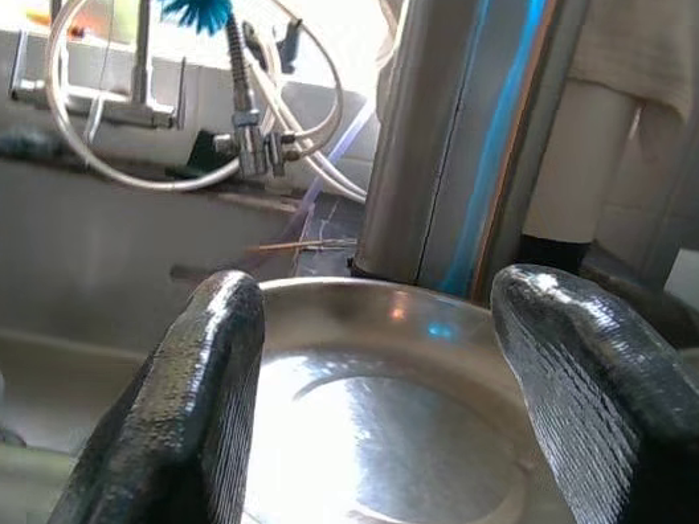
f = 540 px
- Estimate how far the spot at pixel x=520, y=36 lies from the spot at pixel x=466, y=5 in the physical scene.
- Looks like 3.8 cm.
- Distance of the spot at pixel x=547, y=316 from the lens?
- It's about 8.1 cm away.
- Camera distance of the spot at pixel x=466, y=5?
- That's 31.9 cm.
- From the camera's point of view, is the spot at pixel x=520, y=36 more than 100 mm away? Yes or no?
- Yes
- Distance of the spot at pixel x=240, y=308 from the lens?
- Close to 8.1 cm.
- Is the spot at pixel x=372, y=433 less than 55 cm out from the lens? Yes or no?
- Yes
